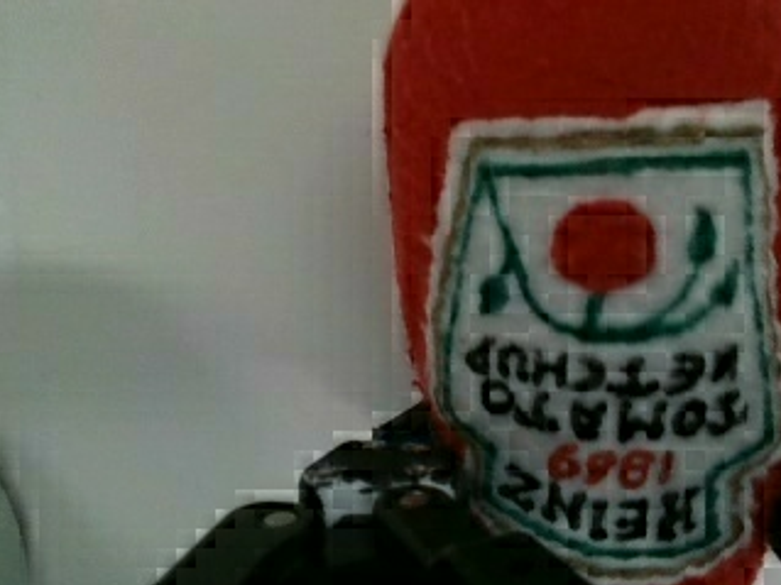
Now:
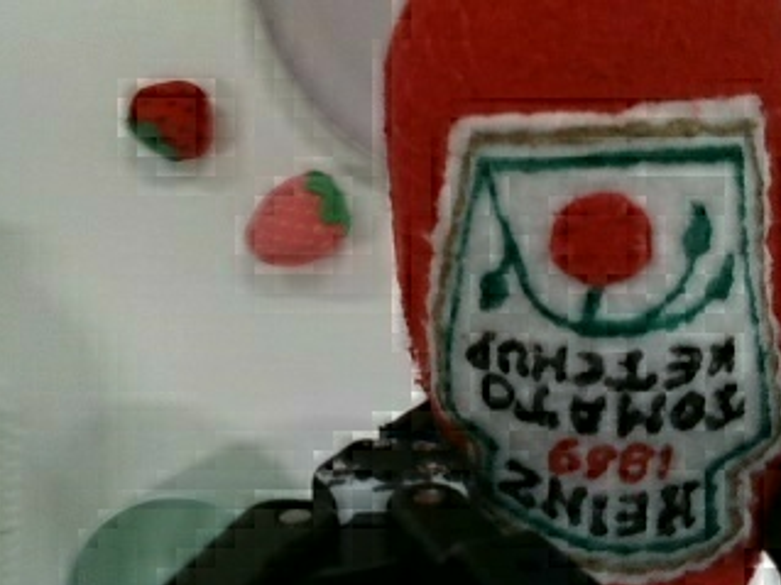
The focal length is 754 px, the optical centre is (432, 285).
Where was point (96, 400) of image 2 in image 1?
out of view
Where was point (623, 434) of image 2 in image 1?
moved
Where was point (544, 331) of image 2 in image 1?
moved
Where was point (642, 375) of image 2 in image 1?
moved
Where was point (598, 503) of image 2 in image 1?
moved
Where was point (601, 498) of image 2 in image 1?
moved
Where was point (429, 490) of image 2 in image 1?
on the gripper
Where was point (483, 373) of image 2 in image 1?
moved
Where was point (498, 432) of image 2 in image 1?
moved
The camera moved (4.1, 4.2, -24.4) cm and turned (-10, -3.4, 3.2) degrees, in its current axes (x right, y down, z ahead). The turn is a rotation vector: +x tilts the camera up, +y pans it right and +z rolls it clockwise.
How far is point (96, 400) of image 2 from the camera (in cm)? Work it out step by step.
In image 1: out of view, so can't triangulate
Estimated depth ≈ 39.5 cm
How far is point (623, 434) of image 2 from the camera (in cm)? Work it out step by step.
In image 1: it moved, so can't triangulate
Estimated depth ≈ 11.5 cm
